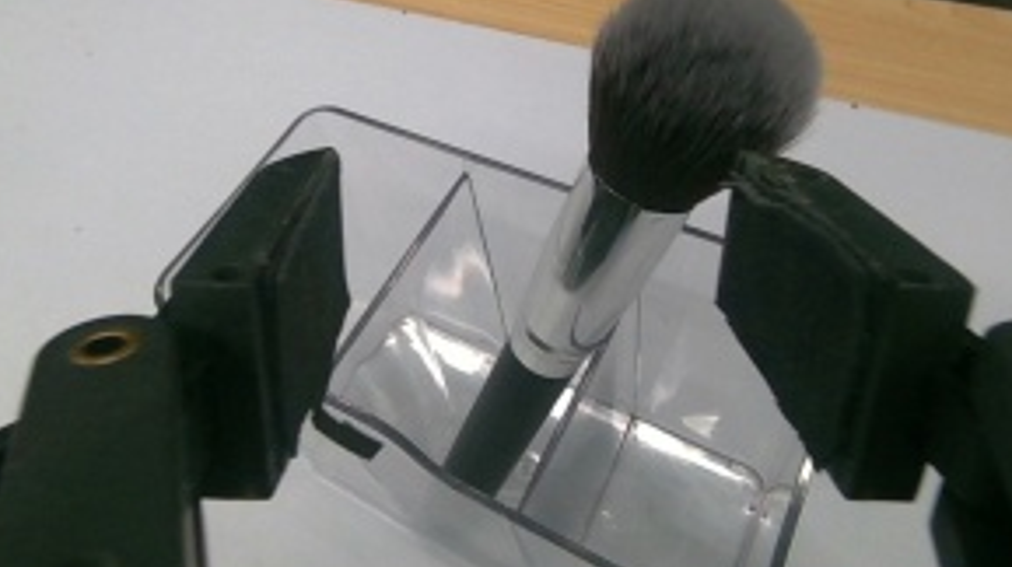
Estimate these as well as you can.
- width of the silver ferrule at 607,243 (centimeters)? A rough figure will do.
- Roughly 2 cm
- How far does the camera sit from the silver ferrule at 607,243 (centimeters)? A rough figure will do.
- Roughly 13 cm
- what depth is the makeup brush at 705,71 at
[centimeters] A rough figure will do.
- Roughly 11 cm
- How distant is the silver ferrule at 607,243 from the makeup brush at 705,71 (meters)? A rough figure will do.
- Roughly 0.04 m
